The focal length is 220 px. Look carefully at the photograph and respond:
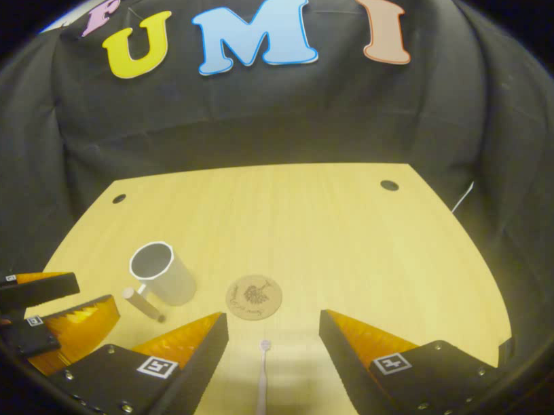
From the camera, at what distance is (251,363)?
0.222 m

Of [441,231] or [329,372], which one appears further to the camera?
[441,231]

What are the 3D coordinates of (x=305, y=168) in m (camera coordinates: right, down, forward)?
(0.090, -0.140, 0.686)

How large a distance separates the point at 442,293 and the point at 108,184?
125.4cm

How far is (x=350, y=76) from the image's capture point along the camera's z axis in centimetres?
50.8

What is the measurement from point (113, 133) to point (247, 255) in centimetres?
80.5

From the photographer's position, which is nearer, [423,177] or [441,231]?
[441,231]

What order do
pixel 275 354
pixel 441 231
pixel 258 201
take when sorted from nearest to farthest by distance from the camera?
1. pixel 275 354
2. pixel 441 231
3. pixel 258 201

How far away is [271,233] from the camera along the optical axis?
445mm

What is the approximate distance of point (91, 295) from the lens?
1.004 feet

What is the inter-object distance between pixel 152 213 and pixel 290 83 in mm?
559

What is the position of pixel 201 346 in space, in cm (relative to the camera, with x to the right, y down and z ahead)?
(-3.8, 7.9, 8.8)

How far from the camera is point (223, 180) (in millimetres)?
662

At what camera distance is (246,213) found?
510 millimetres

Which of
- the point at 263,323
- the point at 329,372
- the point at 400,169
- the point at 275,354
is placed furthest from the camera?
the point at 400,169

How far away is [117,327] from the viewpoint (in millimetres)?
256

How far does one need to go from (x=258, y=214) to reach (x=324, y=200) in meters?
0.163

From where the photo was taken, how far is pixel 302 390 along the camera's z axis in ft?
0.597

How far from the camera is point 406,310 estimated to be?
257mm

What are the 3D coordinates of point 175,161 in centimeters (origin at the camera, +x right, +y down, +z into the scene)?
(-37.4, -20.4, 76.4)

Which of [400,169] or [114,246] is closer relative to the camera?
[114,246]

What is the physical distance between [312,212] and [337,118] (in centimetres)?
35.6

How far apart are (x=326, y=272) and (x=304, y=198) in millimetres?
246
